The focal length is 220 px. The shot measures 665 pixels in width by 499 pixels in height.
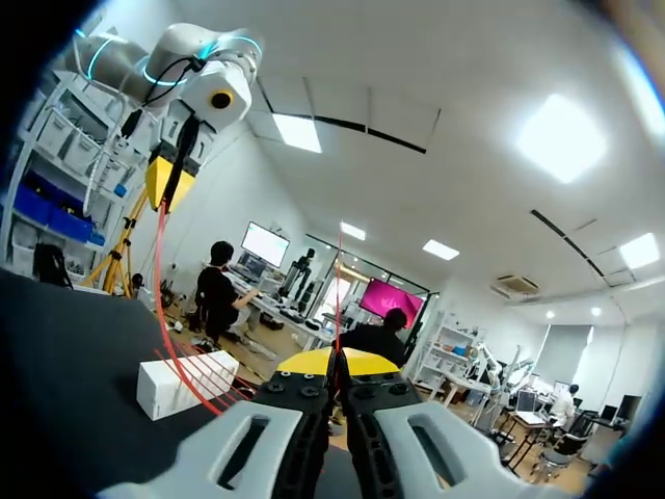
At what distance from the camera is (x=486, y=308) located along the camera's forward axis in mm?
4068

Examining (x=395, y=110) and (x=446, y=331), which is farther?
(x=446, y=331)

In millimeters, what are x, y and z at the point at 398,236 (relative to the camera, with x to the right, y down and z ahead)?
(1166, -348, 4115)

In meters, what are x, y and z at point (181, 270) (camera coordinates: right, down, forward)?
(-2.235, 0.232, 2.540)

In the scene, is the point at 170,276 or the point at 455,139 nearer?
the point at 455,139

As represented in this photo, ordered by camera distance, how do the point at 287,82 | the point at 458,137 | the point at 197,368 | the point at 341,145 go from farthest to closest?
the point at 341,145 > the point at 287,82 > the point at 458,137 > the point at 197,368

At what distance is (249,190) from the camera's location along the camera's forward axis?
334.3 centimetres

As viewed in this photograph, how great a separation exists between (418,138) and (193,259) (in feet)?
10.566

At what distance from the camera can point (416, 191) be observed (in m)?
2.478

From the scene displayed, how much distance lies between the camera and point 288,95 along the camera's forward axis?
176.2 centimetres

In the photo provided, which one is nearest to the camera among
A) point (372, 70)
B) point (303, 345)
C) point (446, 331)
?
point (372, 70)

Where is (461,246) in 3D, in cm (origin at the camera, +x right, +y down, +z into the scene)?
(196.9, -12.1, 309.1)

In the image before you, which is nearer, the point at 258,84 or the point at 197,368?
the point at 197,368

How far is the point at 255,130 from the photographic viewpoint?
8.729 feet

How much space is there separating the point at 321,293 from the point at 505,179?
5049 millimetres

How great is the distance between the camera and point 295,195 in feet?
15.253

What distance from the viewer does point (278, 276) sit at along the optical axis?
5.177 metres

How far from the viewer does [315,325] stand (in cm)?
193.7

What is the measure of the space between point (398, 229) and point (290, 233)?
9.379 ft

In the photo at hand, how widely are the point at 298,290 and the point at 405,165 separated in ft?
10.539

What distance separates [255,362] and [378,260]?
181.84 inches

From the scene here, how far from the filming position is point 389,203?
10.152ft

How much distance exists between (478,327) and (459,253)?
6.860 feet
